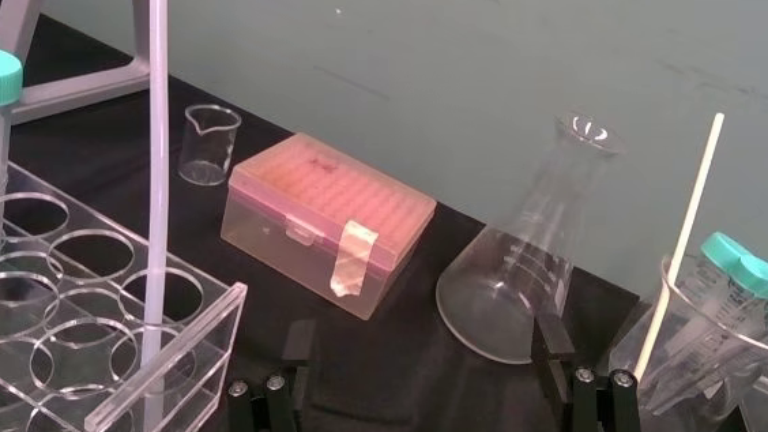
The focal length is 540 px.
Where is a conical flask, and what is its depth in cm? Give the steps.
Pixel: (512, 271)
Edge pixels: (467, 346), (607, 129)
Size in pixels = √((607 - 467)² + (346 - 129)²) = 258 px
Physical size ≈ 15.6 cm
Distance from the camera = focal length · physical size / size in pixels = 540 · 15.6 / 258 = 32.7 cm
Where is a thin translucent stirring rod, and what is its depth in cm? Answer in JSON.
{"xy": [681, 245], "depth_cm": 32.2}
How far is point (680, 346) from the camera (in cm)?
29.2
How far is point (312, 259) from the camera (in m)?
0.325
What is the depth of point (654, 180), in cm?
66.7
